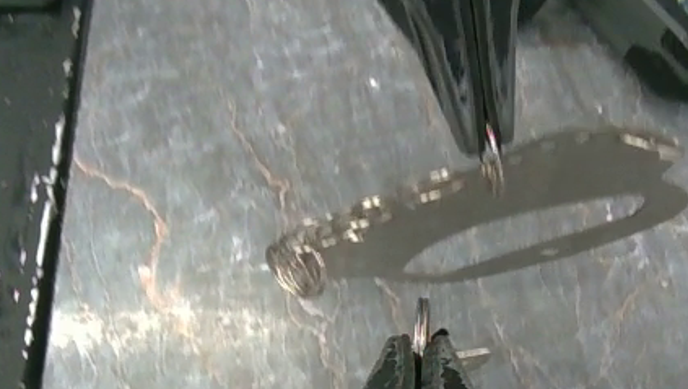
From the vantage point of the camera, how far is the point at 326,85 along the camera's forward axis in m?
0.41

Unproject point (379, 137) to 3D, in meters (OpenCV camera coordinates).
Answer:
(0.021, -0.031, 0.393)

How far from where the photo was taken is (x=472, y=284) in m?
0.35

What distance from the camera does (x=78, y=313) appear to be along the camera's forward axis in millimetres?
354

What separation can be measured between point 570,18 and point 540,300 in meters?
0.18

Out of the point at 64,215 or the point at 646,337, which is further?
the point at 64,215

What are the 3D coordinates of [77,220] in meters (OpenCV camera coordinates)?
(-0.134, 0.014, 0.376)

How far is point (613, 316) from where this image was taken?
34.5cm

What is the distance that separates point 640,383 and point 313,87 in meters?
0.24

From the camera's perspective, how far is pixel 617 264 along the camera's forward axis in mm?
357

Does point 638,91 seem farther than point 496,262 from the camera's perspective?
Yes

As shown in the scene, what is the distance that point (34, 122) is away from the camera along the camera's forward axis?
39.9cm

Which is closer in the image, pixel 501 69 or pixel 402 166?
pixel 501 69

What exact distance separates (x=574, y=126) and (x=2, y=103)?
312mm

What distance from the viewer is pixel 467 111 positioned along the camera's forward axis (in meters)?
0.16

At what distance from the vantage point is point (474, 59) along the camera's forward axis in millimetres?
147

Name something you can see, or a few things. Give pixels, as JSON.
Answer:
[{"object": "keyring", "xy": [379, 233]}]

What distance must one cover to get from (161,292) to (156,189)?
5.7 centimetres
